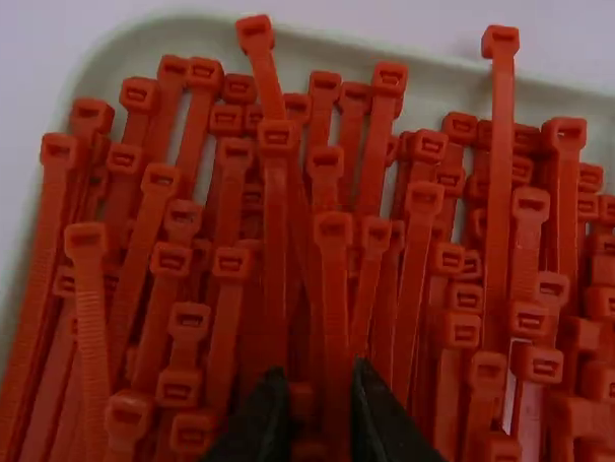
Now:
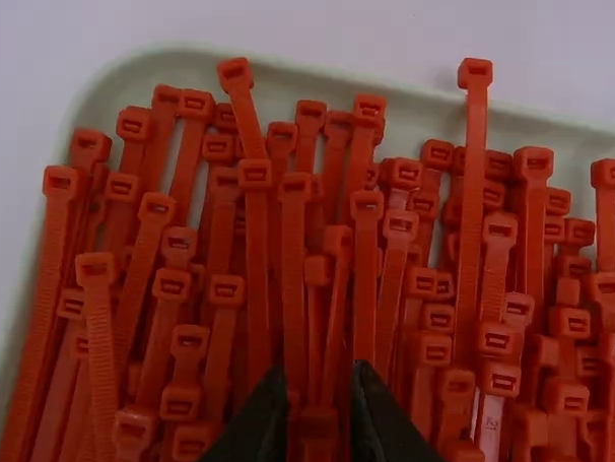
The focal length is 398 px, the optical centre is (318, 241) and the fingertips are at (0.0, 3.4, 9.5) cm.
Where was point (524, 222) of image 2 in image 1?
[555, 197]
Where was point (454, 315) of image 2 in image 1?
[482, 294]
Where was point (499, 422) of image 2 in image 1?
[539, 412]
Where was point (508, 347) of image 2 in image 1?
[543, 328]
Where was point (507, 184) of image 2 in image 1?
[535, 158]
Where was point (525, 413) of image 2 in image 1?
[566, 401]
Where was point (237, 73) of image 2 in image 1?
[258, 31]
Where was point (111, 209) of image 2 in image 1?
[112, 182]
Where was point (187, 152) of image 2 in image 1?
[193, 124]
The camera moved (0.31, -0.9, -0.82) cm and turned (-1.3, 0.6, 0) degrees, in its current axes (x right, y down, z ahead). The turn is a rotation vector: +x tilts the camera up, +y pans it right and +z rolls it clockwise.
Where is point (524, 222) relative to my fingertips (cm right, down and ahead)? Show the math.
Match in image 1: (555, 197)
Lens distortion: small
With the camera's turn undone = (555, 197) rotated by (1.3, -0.6, 0) degrees = (550, 188)
Parallax in y = 188 - 222 = -34 px
Pixels from centre = 188 - 241 = -53 px
Depth = (focal length * move down - pixels from centre * move ahead) / parallax = (398 * (-0.9) - (-53) * (-0.82)) / (-34) = (-358.2 - 43.46) / (-34) = -401.66 / (-34) = 11.8 cm
Right of the camera = (x - centre x) * depth / focal length = (524 - 318) * 11.8 / 398 = 6.1 cm
Down from the camera = (y - centre y) * depth / focal length = (222 - 241) * 11.8 / 398 = -0.6 cm
From the fingertips = (right, down, depth) - fingertips = (6.1, -0.6, 11.8) - (0.0, 3.4, 9.5) = (6.1, -4.0, 2.3) cm
Between the fingers? no
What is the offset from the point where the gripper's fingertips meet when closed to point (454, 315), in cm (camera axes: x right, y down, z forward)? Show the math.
Match in image 1: (482, 294)
Lens distortion: small
With the camera's turn undone = (482, 294) rotated by (1.3, -0.6, 0) degrees = (477, 285)
Parallax in y = 285 - 315 = -30 px
Pixels from centre = 285 - 241 = 44 px
Depth = (focal length * move down - pixels from centre * move ahead) / parallax = (398 * (-0.9) - 44 * (-0.82)) / (-30) = (-358.2 - (-36.08)) / (-30) = -322.12 / (-30) = 10.7 cm
Right of the camera = (x - centre x) * depth / focal length = (454 - 318) * 10.7 / 398 = 3.7 cm
Down from the camera = (y - centre y) * depth / focal length = (315 - 241) * 10.7 / 398 = 2.0 cm
From the fingertips = (right, down, depth) - fingertips = (3.7, 2.0, 10.7) - (0.0, 3.4, 9.5) = (3.7, -1.4, 1.2) cm
Between the fingers? no
